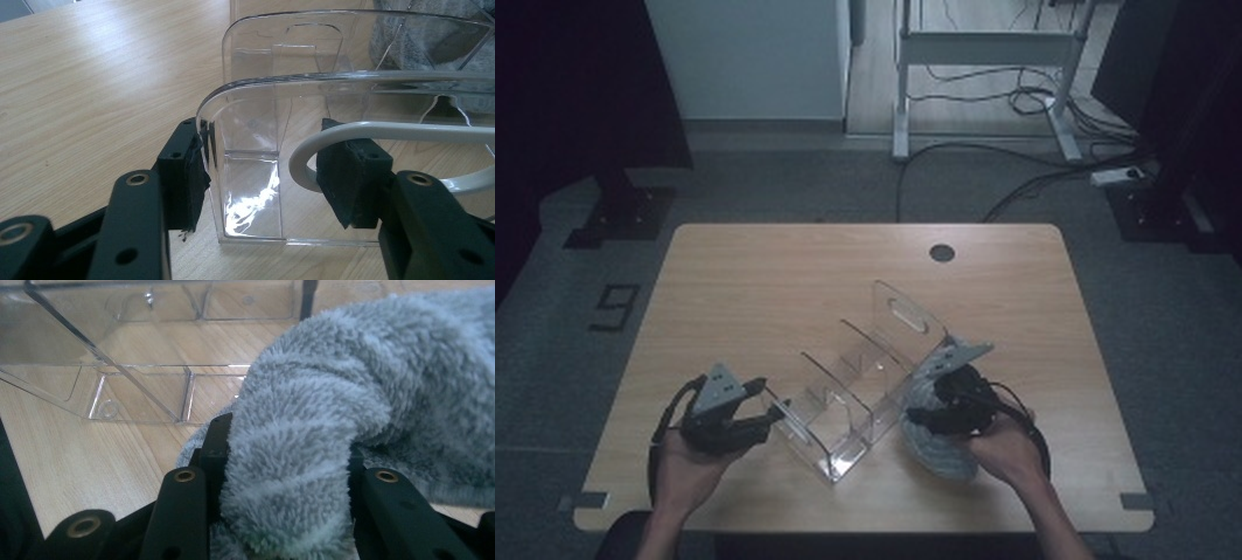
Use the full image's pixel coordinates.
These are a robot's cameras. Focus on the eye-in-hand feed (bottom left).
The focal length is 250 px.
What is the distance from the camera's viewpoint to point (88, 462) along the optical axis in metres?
0.185

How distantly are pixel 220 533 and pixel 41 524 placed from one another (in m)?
0.169

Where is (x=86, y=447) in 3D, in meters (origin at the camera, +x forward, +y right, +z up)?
(0.190, -0.121, -0.021)

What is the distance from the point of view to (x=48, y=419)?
0.668 feet

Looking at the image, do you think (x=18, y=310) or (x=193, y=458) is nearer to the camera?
(x=193, y=458)

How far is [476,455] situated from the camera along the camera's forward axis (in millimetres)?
70

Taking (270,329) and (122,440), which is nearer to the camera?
(122,440)

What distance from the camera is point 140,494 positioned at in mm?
172

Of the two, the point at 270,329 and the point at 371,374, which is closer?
the point at 371,374

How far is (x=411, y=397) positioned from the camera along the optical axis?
7.4cm

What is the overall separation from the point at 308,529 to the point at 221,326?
19.1cm

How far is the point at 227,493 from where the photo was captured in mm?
75

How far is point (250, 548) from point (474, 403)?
0.071 m

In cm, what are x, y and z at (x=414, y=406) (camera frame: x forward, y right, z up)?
(7.5, 5.0, 0.4)

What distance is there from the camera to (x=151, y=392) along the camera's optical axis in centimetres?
20.1

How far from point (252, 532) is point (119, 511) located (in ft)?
0.443

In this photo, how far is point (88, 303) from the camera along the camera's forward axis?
24.9 cm
